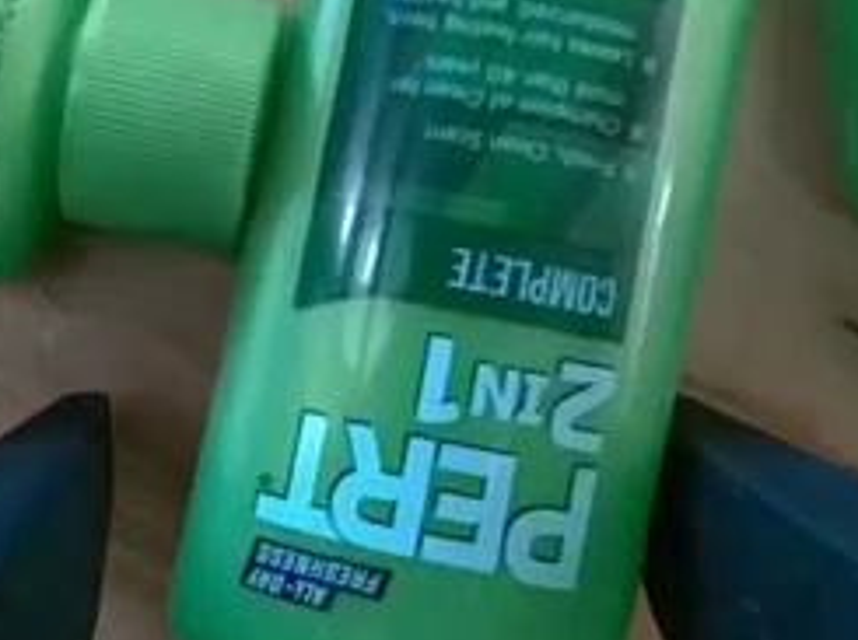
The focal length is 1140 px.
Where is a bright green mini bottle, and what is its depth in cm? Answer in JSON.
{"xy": [478, 236], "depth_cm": 8.5}
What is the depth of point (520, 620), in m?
0.084
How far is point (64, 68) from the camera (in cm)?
9.1
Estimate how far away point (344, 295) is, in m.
0.086
